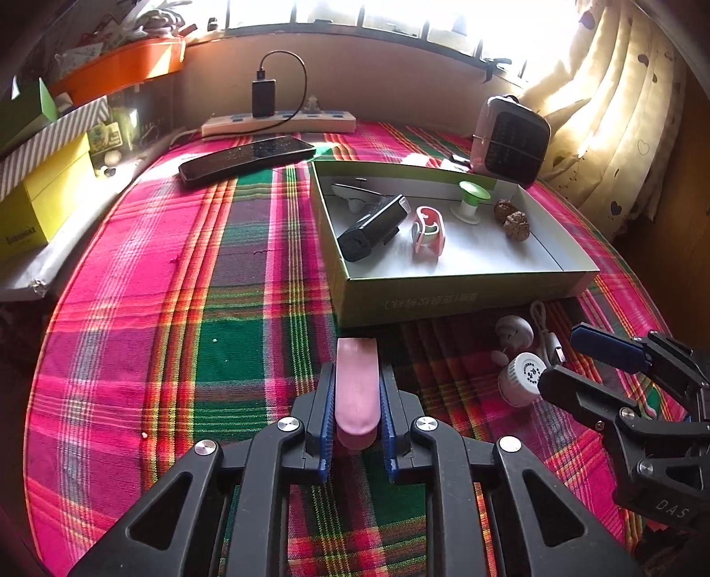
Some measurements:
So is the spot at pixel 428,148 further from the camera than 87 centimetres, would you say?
no

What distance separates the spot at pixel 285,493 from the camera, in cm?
~6.0 centimetres

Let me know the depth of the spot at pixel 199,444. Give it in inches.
~2.5 inches

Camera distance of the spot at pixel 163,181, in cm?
~23.8 centimetres

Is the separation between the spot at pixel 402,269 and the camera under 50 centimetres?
yes

